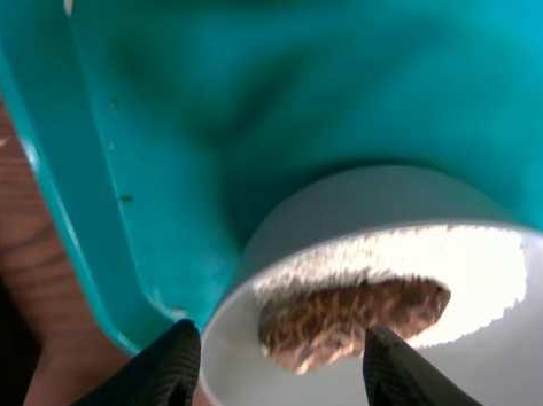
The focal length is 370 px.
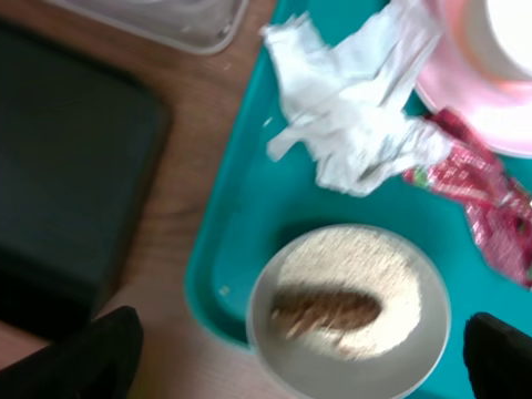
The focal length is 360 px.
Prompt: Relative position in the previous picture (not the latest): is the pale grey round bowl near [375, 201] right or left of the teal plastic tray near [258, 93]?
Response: right

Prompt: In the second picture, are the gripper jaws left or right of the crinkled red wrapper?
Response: left

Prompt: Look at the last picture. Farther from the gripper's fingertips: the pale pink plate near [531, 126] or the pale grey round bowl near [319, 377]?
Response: the pale pink plate

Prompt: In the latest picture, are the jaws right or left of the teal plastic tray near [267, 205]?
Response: right

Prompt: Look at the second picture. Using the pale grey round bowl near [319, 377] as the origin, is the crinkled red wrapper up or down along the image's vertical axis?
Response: up

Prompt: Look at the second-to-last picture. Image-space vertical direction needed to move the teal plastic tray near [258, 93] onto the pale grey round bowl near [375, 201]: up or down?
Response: down

